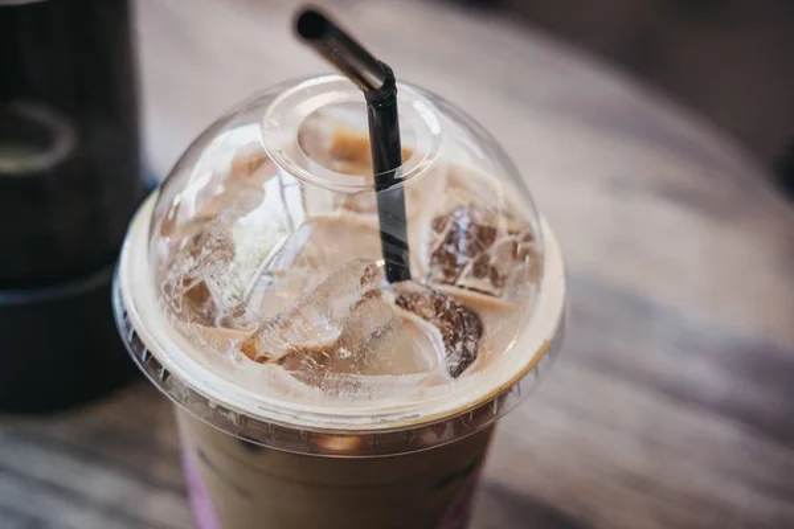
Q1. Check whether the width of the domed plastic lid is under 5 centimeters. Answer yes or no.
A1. no

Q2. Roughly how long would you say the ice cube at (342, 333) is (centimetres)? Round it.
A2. 4

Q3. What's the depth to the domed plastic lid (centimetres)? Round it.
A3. 34

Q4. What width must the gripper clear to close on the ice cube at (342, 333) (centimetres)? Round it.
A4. 3

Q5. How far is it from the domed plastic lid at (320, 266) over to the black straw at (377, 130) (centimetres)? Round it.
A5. 4

